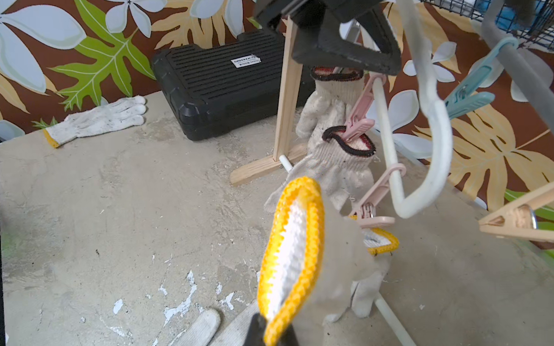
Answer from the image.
Guess how far the point at (355, 153) is from the lens. I need it in centimeters. Number only.

26.7

Range to the point at (509, 126), in centimeters? Number only.

43.0

Distance of the point at (46, 332) from the lens, in centimeters? Number only.

31.1

Camera distance of the point at (266, 108), in centimeters? Number only.

57.5

what depth is the point at (175, 204) at
I need it in centimeters. Number only.

44.5

